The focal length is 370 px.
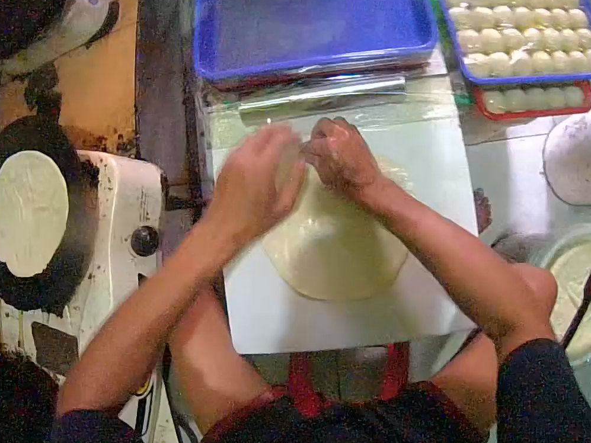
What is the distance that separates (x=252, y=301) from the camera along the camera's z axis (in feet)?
1.809

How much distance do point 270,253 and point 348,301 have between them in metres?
0.139

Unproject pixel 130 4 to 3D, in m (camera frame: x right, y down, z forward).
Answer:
(-0.348, -0.450, 0.612)

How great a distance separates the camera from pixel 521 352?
29.6 centimetres

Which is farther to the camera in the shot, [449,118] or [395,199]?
[449,118]

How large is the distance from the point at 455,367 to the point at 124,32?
880mm

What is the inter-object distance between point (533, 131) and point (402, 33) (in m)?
0.699

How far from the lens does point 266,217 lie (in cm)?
37.7

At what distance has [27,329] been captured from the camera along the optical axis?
534 millimetres

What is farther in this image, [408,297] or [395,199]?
[408,297]

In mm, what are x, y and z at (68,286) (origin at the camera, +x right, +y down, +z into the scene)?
(-374, 120, 517)

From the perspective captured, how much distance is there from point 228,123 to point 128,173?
178 mm

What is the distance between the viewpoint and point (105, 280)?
51.2cm

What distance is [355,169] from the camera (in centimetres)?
45.4

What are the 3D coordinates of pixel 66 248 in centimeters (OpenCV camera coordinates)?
(-37.4, 5.5, 51.3)

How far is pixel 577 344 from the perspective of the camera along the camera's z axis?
0.532 m

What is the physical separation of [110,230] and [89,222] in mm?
42

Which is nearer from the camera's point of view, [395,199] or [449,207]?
[395,199]

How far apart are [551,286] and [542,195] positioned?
1.886ft

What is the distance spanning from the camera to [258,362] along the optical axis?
549mm

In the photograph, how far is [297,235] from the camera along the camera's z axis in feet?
1.782
